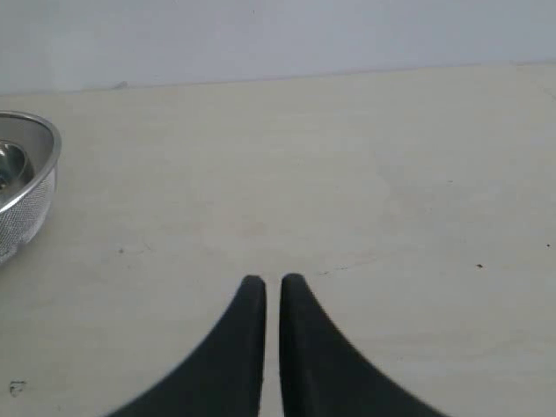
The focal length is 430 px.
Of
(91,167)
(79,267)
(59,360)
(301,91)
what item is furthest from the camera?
(301,91)

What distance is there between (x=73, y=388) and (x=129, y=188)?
0.22m

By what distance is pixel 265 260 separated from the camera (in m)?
0.37

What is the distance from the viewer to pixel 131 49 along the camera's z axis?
0.62 meters

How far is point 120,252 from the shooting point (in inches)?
15.30

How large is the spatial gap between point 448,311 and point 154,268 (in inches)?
9.26

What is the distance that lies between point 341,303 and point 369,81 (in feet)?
1.41

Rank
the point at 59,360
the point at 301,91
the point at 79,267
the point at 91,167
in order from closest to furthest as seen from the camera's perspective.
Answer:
the point at 59,360, the point at 79,267, the point at 91,167, the point at 301,91

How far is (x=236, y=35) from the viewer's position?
2.027ft

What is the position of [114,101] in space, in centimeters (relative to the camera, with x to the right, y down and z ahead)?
(-24.1, -15.8, 63.7)

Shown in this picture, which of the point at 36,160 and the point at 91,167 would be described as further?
the point at 91,167

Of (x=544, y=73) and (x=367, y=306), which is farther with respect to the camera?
(x=544, y=73)

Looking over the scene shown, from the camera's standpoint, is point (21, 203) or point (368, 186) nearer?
point (21, 203)

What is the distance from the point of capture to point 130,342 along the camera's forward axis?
1.039 ft

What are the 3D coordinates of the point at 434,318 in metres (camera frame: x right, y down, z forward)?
(0.113, 0.079, 0.320)

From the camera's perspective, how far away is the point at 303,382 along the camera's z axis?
0.233 feet

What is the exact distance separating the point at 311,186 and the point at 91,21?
1.303ft

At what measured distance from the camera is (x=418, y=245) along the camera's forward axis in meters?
0.38

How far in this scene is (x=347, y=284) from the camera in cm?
34.8

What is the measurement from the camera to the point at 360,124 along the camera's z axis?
21.70 inches

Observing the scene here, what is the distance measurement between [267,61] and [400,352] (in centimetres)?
48.2

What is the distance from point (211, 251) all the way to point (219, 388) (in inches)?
12.60

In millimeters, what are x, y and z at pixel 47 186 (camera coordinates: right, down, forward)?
(-192, -19, 364)
